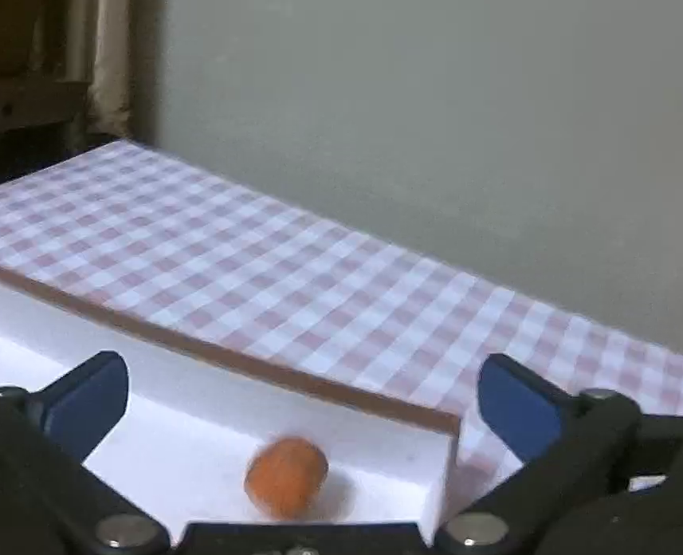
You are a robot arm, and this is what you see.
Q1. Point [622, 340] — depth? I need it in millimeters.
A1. About 379 millimeters.

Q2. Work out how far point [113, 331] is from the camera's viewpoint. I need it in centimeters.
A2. Point [113, 331] sits about 26.1 centimeters away.

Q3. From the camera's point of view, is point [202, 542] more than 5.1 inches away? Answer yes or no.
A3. No

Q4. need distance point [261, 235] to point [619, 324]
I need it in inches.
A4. Somewhere around 11.4 inches.

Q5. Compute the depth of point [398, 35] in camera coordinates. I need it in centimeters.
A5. The camera is 44.3 centimeters from point [398, 35].

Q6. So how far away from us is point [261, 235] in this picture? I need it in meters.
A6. Approximately 0.446 meters.

